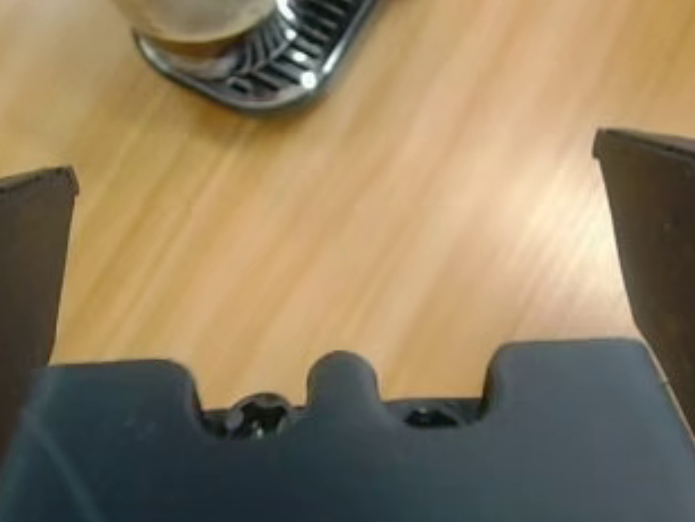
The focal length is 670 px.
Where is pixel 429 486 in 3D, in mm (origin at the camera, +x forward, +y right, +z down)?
(50, 6, 16)

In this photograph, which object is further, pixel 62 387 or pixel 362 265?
pixel 362 265

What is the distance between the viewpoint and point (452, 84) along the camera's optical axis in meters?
0.259

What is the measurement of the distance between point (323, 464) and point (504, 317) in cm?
19.8

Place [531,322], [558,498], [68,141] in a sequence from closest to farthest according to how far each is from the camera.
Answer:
[558,498]
[531,322]
[68,141]

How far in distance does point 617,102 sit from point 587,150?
0.075ft

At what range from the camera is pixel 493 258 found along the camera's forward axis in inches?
9.65

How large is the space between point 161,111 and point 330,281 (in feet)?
0.317

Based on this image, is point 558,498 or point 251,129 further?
point 251,129

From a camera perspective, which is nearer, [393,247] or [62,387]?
[62,387]

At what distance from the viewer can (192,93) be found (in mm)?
264

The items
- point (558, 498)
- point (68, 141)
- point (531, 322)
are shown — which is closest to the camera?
point (558, 498)

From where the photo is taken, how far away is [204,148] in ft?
0.851

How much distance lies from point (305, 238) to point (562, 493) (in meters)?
0.205

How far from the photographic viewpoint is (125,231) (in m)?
0.255

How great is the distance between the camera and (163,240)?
9.97 inches

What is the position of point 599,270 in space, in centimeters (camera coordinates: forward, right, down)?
(24.2, 9.1, 0.3)

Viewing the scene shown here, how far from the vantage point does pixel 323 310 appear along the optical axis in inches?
9.65

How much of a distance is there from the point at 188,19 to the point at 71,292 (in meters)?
0.115

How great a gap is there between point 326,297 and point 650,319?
0.504ft

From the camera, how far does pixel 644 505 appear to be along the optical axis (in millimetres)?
48

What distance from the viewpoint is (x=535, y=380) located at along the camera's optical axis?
57 millimetres

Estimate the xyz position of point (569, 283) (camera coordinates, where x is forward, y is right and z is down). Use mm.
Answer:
(242, 80, 8)
